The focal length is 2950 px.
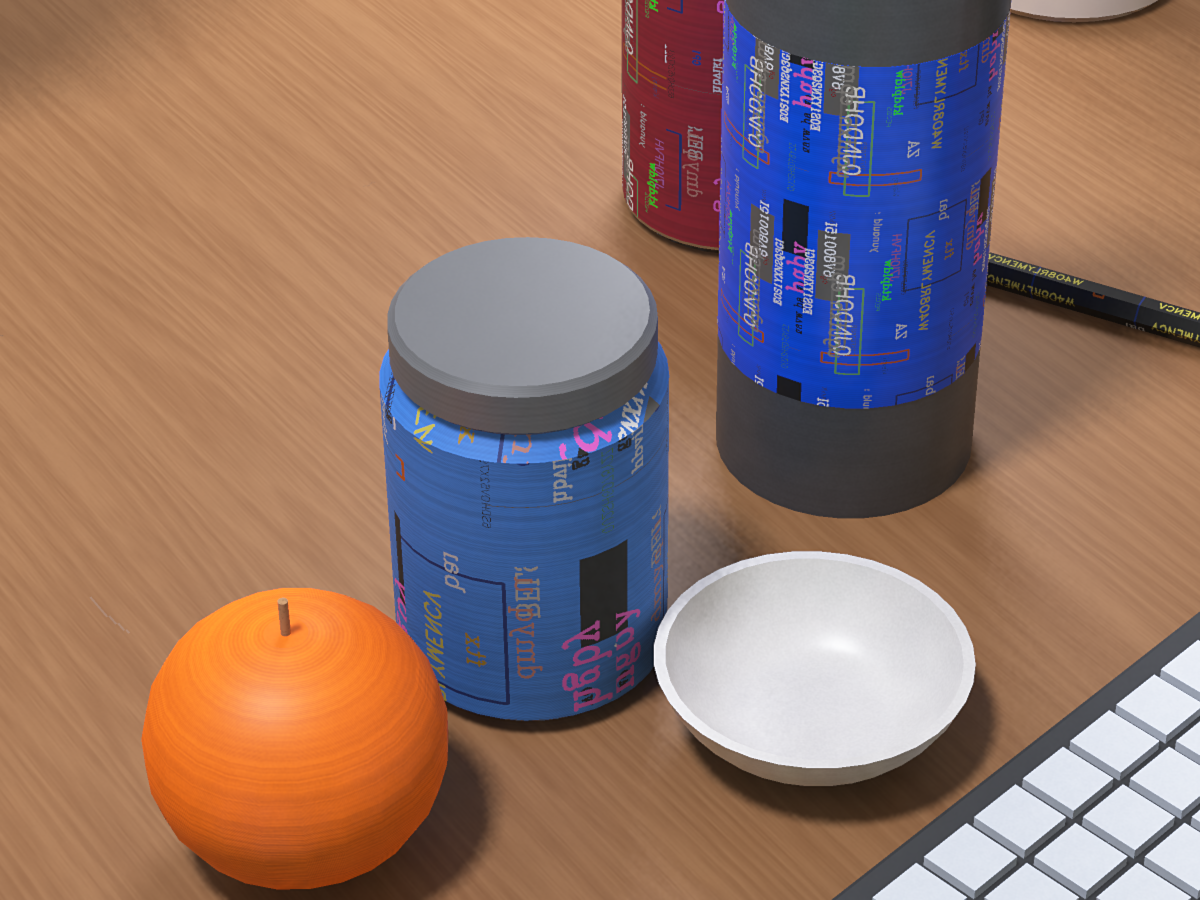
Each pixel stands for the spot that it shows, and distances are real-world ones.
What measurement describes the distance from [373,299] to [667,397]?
8.26 inches

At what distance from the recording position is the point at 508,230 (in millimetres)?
965

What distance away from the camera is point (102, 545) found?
84.1 centimetres

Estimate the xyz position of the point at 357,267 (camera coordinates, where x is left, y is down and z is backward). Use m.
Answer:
(0.078, -0.059, -0.949)

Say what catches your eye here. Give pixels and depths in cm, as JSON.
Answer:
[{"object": "jar", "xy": [528, 475], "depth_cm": 72.4}]

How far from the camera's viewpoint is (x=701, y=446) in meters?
0.875

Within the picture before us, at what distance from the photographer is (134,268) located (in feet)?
3.116

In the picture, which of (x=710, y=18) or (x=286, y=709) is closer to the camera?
(x=286, y=709)

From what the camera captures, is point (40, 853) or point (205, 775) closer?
point (205, 775)

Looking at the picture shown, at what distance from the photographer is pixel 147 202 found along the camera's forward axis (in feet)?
3.215

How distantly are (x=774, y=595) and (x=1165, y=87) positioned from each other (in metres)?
0.323

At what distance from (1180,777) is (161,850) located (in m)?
0.257

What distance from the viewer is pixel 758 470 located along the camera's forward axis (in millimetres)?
851

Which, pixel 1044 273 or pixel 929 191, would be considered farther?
pixel 1044 273

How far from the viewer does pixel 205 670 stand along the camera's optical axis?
0.704 metres

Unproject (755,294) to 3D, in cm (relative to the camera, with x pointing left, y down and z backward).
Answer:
(-4.3, -4.3, -81.5)

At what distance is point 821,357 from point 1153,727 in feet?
0.455

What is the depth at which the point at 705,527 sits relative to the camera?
2.773 feet
